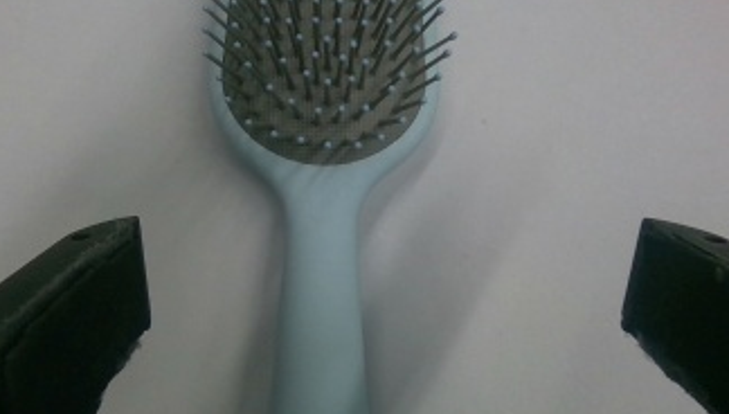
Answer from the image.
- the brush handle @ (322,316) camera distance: 13.4 cm
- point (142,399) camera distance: 14.1 cm
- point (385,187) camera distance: 16.3 cm
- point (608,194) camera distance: 16.9 cm
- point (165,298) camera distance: 14.8 cm
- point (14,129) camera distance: 15.7 cm
